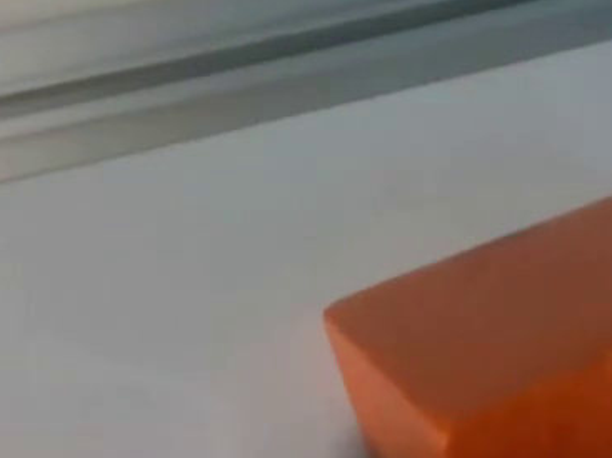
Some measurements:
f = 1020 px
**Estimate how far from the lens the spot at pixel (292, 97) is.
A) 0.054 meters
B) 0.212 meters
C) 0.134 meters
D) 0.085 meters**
C

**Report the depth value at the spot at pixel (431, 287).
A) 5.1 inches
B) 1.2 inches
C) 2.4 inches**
A

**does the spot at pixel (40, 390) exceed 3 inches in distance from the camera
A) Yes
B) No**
A

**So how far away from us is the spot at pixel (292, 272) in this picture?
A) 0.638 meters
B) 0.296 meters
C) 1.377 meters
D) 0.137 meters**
D

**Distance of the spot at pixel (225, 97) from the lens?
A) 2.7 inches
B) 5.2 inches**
B

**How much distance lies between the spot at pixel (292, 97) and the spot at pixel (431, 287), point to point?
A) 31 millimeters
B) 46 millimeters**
A

